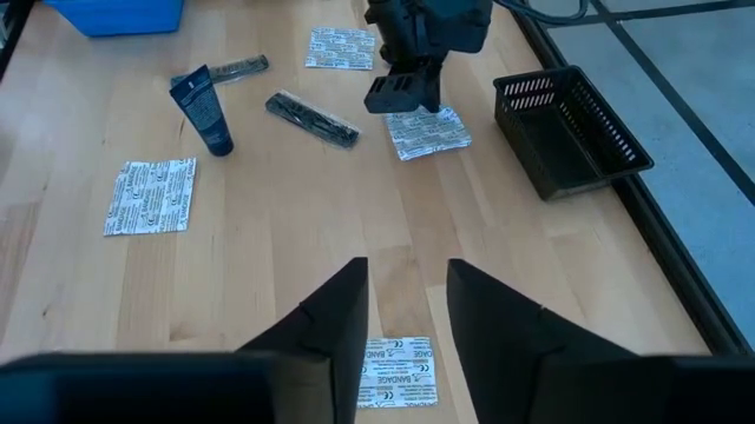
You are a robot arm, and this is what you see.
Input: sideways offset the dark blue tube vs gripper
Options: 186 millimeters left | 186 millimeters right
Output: 186 millimeters left
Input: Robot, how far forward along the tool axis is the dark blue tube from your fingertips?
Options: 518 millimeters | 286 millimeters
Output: 286 millimeters
